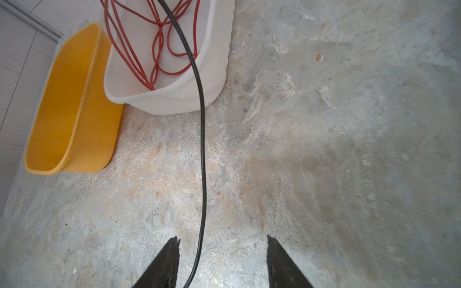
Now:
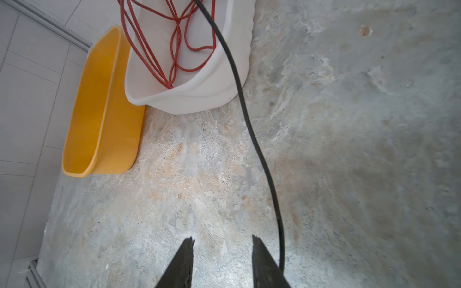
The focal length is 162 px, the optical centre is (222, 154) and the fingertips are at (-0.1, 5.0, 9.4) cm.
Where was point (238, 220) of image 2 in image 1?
[213, 213]
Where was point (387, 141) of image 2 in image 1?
[331, 145]
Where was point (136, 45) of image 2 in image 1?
[118, 45]
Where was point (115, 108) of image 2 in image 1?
[92, 105]
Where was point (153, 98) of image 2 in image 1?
[134, 97]
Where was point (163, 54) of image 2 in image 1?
[145, 55]
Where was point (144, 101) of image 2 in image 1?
[124, 100]
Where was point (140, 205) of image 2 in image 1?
[115, 204]
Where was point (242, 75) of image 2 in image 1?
[220, 83]
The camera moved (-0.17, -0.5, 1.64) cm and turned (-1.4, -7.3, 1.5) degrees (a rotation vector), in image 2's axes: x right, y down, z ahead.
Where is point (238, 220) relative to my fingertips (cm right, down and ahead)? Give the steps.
Match in image 1: (213, 213)
Lens distortion: small
Without the rotation = (213, 213) rotated by (1.4, 7.3, -1.5) degrees = (235, 209)
Parallax in y = 209 - 220 = -11 px
Pixels from centre = 209 - 154 = 55 px
Depth = (focal length · move down - pixels from centre · move ahead) / parallax = (162 · (-0.5) - 55 · 1.64) / (-11) = (-81 - 90.2) / (-11) = -171.2 / (-11) = 15.6 cm
Right of the camera ≈ 1.6 cm
Down from the camera ≈ 5.9 cm
From the fingertips = (right, down, depth) - fingertips = (1.6, 5.9, 15.6) - (-0.1, 5.0, 9.4) = (1.7, 0.9, 6.2) cm
Between the fingers? no
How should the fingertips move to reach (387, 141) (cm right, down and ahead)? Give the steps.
Match in image 1: (331, 145)
Lens distortion: small
Without the rotation = (331, 145) rotated by (1.4, 7.3, -1.5) degrees = (364, 136)
Parallax in x = 364 - 387 = -23 px
Pixels from centre = 364 - 222 = 142 px
Depth = (focal length · move right - pixels from centre · move ahead) / parallax = (162 · (-0.17) - 142 · 1.64) / (-23) = (-27.54 - 232.88) / (-23) = -260.42 / (-23) = 11.3 cm
Right of the camera = (x - centre x) · depth / focal length = (387 - 222) · 11.3 / 162 = 11.5 cm
Down from the camera = (y - centre y) · depth / focal length = (141 - 154) · 11.3 / 162 = -0.9 cm
From the fingertips = (right, down, depth) - fingertips = (11.5, -0.9, 11.3) - (-0.1, 5.0, 9.4) = (11.6, -5.9, 1.9) cm
Between the fingers? no
